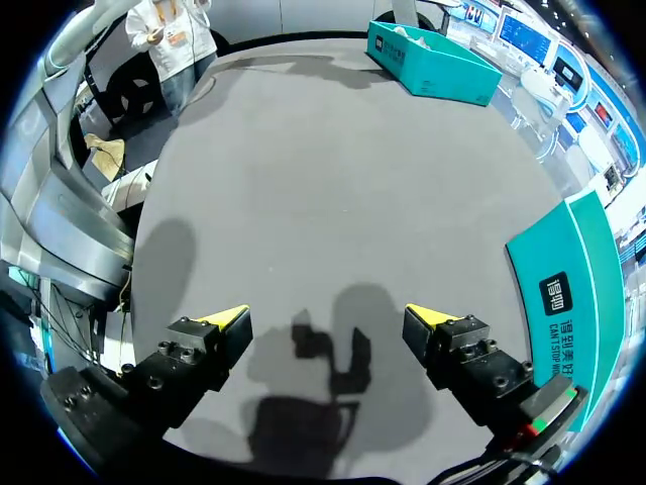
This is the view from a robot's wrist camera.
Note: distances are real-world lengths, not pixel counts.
The distance from the spot at pixel (388,388) to the spot at pixel (332,366) is 2.8 inches.
The distance from the spot at pixel (250,224) to the spot at pixel (389,204) is 7.6 inches.
The distance from the spot at pixel (485,247) to the spot at pixel (409,294) is 5.9 inches.
